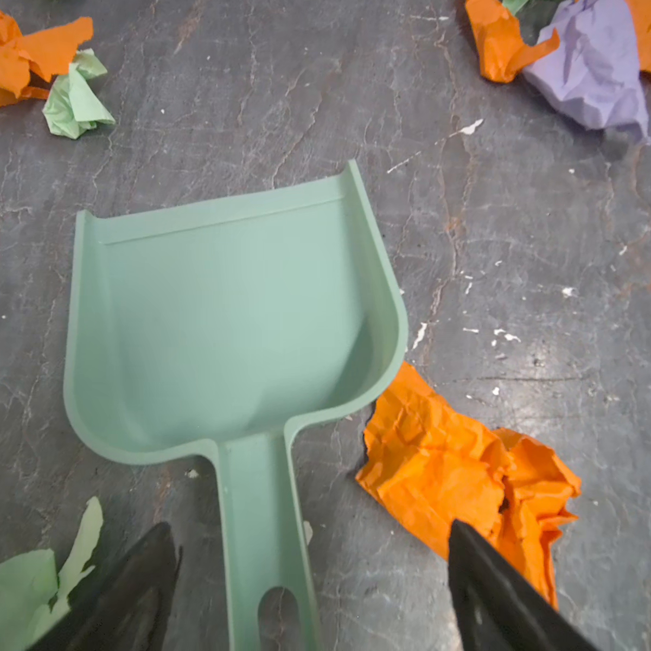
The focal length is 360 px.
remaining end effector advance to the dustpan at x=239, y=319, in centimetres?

Around 10.1 cm to go.

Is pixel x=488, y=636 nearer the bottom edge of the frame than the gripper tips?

Yes.

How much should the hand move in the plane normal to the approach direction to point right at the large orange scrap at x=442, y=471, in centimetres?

The in-plane displacement from the gripper axis to the large orange scrap at x=442, y=471 amounts to 5.1 cm to the right and 2.2 cm down.

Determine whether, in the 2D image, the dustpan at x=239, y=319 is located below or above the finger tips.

In the 2D image, the dustpan at x=239, y=319 is above the finger tips.

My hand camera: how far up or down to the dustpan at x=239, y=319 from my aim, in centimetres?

Jog 1.2 cm up.

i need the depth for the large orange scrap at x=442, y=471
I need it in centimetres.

Maybe 14.2 cm.

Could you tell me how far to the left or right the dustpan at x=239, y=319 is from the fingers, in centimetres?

Roughly 3.4 cm to the left for the dustpan at x=239, y=319.

